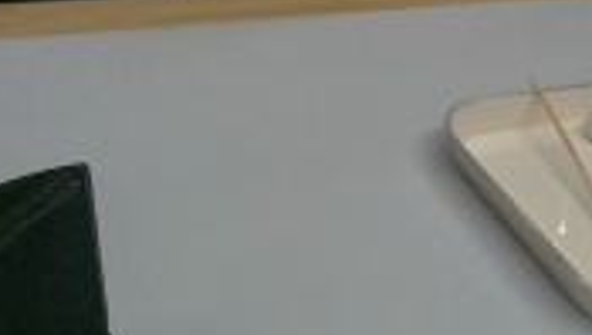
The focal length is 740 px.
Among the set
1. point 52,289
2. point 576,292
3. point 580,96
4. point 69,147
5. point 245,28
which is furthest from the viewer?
point 245,28

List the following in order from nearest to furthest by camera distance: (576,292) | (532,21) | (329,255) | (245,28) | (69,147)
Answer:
1. (576,292)
2. (329,255)
3. (69,147)
4. (245,28)
5. (532,21)

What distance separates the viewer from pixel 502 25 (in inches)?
18.70

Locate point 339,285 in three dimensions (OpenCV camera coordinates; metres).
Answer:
(0.017, 0.044, 0.272)

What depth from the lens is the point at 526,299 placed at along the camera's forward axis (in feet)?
0.879

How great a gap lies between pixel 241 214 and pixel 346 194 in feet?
0.153

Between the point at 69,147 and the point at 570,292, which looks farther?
the point at 69,147

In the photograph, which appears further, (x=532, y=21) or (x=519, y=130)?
(x=532, y=21)

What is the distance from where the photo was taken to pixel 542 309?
10.38 inches

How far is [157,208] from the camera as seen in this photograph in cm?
30.8

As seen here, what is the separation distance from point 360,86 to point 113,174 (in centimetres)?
14.2

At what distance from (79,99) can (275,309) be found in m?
0.173

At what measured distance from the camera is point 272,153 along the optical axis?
0.342 metres

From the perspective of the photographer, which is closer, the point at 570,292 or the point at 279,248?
the point at 570,292

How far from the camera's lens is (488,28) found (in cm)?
47.0

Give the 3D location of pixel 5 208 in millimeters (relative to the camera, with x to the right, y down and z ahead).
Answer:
(-30, 4, 81)

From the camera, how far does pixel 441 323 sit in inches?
10.15

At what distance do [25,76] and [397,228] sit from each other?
214 mm

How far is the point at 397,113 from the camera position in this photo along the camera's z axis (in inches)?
14.84

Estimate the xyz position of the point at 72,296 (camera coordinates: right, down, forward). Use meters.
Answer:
(-0.024, 0.014, 0.085)

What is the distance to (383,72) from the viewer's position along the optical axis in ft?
1.358

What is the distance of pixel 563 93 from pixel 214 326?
21.9cm

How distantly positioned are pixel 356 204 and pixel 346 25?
183 mm
